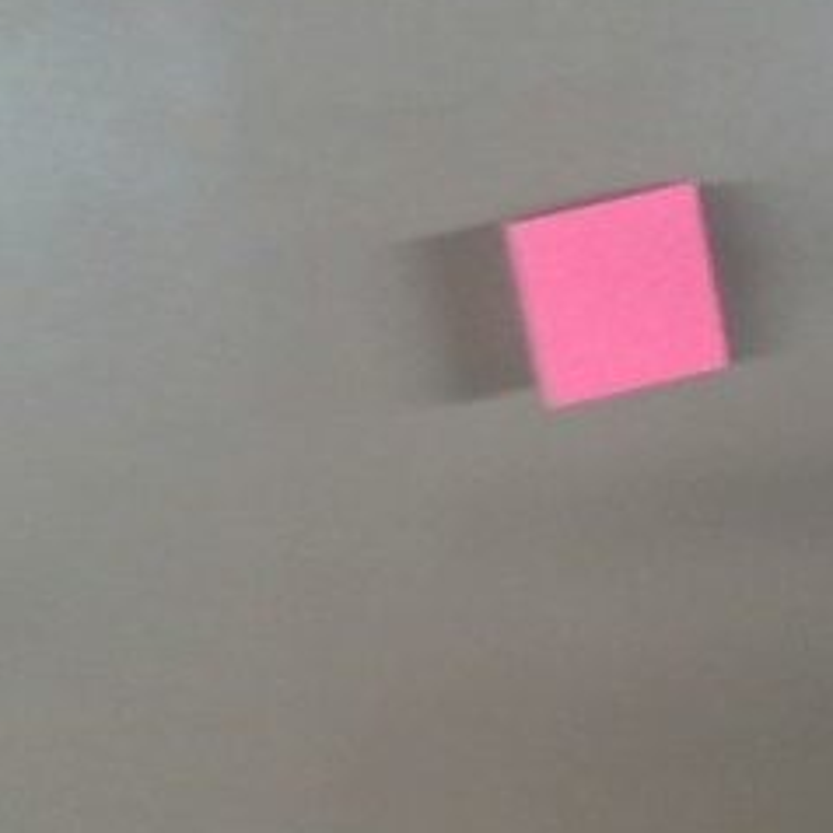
**Question:** Ignore everything else; how wide is the pink block located at 610,278?
**Answer:** 61 mm

**Question:** Tell me the distance from the viewpoint to the pink block located at 610,278.
**Answer:** 430 mm

